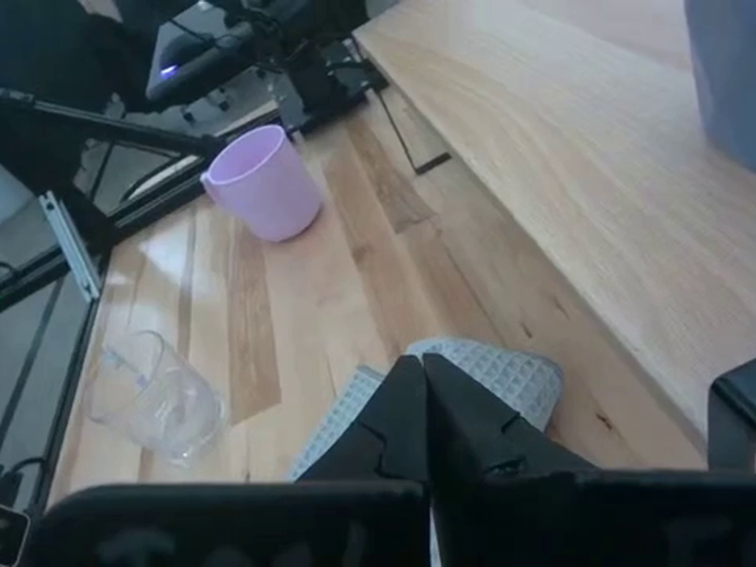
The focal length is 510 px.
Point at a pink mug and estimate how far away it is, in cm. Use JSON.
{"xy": [259, 181], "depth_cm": 46.9}
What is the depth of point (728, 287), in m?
0.139
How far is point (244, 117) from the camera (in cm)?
82.3
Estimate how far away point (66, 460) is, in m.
0.456
